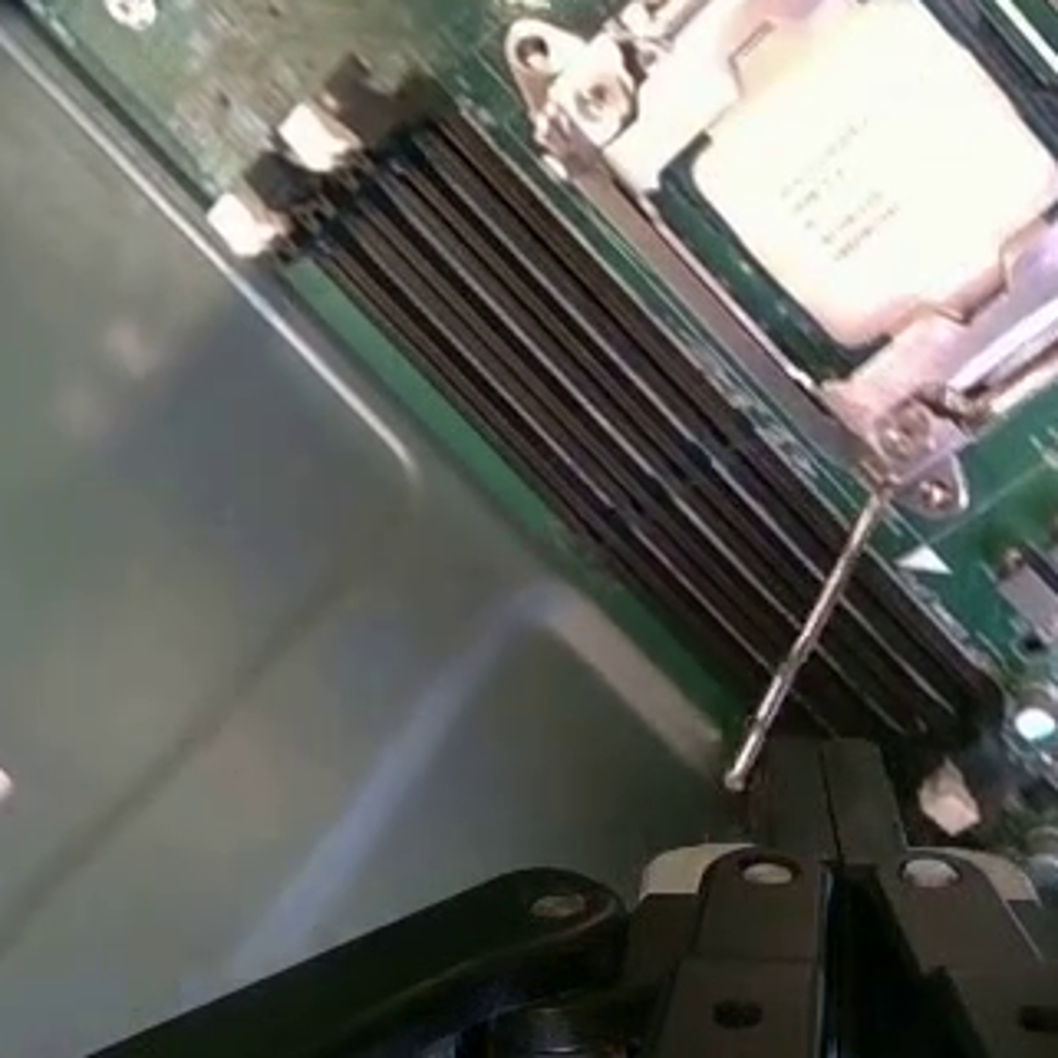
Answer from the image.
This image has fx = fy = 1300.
Q1. Please work out how wide the small square cpu is.
A1. Approximately 1.6 inches

Q2. How far is the small square cpu at column 855, row 186 away from the thin silvery cpu cover at column 993, row 344?
A2. Approximately 1.2 inches

